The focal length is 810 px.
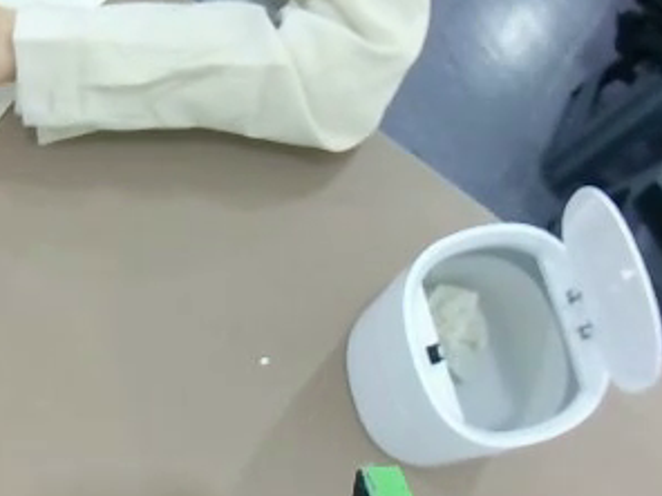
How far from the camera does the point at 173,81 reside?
21.64 inches

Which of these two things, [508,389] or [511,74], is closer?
[508,389]

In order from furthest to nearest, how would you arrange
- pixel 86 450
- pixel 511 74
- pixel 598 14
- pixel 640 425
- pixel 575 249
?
pixel 598 14 > pixel 511 74 > pixel 640 425 > pixel 86 450 > pixel 575 249

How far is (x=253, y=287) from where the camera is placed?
0.593 meters

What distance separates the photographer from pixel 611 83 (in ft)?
5.667

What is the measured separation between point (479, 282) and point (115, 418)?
272 mm

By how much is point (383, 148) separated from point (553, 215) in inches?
46.51

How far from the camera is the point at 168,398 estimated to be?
21.69 inches

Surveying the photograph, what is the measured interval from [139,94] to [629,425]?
18.20 inches

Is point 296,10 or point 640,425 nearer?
point 296,10

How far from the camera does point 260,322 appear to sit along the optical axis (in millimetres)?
585

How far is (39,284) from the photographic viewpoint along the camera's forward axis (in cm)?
55.6

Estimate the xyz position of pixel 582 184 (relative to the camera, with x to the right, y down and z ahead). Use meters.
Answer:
(0.540, -0.138, 1.688)

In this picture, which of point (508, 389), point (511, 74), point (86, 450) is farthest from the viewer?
point (511, 74)

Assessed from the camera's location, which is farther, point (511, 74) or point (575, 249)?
point (511, 74)

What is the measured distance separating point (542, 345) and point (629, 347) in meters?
0.111

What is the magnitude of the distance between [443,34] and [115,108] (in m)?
1.424

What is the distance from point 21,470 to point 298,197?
0.289 m

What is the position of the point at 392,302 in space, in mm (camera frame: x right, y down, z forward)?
(38, 33, 496)

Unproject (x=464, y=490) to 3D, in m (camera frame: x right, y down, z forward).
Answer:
(0.102, 0.177, 0.581)

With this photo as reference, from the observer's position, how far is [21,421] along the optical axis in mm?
521

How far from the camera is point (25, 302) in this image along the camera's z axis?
0.549 metres

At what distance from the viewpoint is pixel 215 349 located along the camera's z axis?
0.571m
